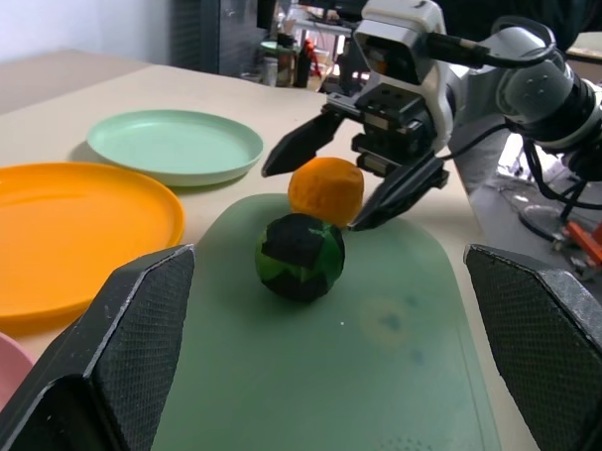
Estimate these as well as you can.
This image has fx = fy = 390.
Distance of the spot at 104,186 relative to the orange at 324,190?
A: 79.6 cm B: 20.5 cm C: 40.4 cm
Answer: B
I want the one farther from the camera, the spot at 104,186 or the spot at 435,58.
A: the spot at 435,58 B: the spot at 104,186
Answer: B
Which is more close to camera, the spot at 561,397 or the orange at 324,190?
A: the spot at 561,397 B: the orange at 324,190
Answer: A
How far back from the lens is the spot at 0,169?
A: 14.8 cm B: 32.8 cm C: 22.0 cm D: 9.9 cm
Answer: B
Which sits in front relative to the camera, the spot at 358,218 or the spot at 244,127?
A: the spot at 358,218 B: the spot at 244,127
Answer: A
